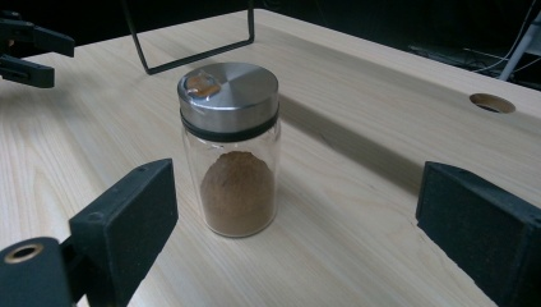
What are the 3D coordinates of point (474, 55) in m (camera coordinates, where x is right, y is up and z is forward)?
(1.423, 0.681, 1.920)

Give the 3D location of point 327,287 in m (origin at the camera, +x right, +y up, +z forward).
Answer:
(0.033, -0.077, 0.159)

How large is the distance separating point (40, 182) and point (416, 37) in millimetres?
2418

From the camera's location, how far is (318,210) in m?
0.20

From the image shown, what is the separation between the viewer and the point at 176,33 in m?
0.55

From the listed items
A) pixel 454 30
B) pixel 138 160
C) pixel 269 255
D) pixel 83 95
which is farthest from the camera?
pixel 454 30

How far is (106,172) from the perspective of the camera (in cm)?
24.2

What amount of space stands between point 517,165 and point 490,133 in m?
0.05

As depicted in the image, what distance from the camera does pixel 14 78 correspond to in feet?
0.92

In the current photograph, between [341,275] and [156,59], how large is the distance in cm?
42.4

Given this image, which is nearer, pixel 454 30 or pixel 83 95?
pixel 83 95

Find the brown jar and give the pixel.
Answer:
(231, 150)

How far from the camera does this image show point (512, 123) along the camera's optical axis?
0.998ft

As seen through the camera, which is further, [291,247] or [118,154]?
[118,154]

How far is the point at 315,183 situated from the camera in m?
0.23

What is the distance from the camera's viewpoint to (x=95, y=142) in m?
0.28

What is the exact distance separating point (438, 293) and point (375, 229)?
0.161 ft

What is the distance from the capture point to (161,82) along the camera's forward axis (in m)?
0.38
